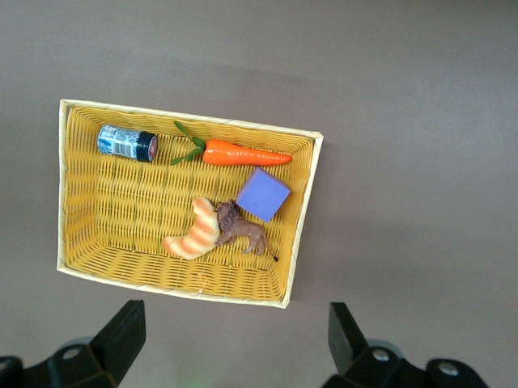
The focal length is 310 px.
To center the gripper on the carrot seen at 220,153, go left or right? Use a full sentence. To line up with the carrot seen at 220,153, the gripper must shift left.
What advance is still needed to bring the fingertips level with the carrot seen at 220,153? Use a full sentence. The carrot seen at 220,153 lies ahead of the gripper tips, along the gripper axis, by 34.9 cm.
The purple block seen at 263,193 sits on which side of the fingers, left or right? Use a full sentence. The side of the gripper that the purple block seen at 263,193 is on is the right.
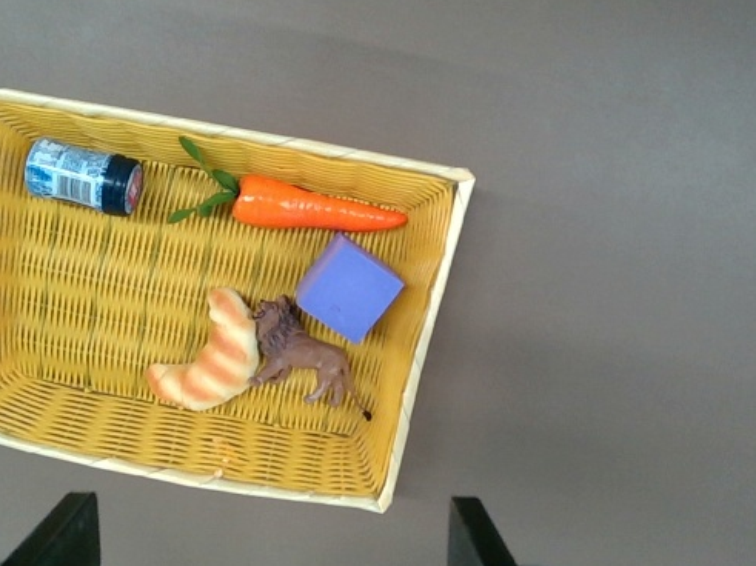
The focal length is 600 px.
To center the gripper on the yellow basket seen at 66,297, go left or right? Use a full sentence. To line up with the yellow basket seen at 66,297, the gripper must shift left.
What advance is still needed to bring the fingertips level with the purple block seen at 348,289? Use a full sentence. The purple block seen at 348,289 lies ahead of the gripper tips, along the gripper axis, by 30.9 cm.
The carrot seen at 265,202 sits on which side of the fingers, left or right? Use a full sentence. The side of the gripper that the carrot seen at 265,202 is on is the left.
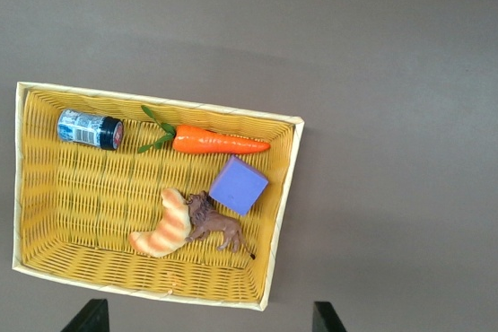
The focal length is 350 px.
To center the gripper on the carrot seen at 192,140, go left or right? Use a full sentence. To line up with the carrot seen at 192,140, the gripper must shift left.
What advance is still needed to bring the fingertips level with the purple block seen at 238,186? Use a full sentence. The purple block seen at 238,186 lies ahead of the gripper tips, along the gripper axis, by 33.2 cm.
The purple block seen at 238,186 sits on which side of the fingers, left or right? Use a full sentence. The side of the gripper that the purple block seen at 238,186 is on is the right.
